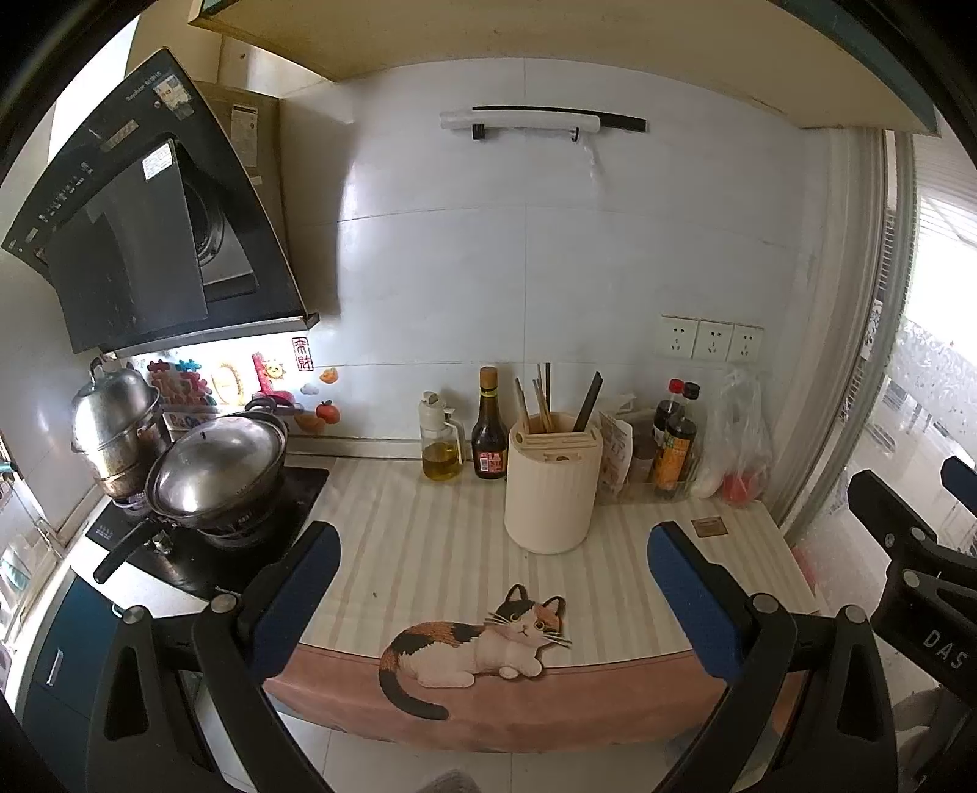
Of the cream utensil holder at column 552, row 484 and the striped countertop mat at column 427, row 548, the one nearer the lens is the cream utensil holder.
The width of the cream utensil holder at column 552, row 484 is 14.2cm.
